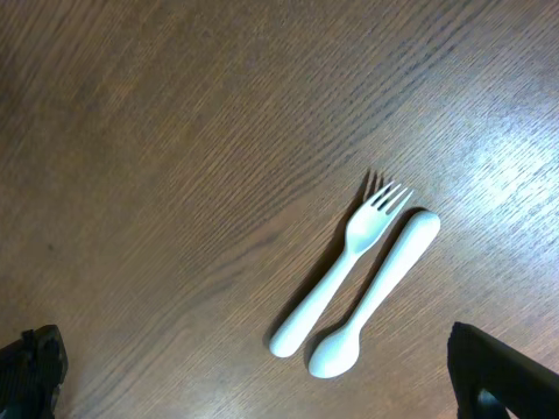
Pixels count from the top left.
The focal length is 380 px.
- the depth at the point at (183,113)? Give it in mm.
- 231 millimeters
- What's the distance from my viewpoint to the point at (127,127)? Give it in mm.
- 231 millimeters
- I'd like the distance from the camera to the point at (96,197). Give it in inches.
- 9.7 inches
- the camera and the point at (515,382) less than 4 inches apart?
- Yes
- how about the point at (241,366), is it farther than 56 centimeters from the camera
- No
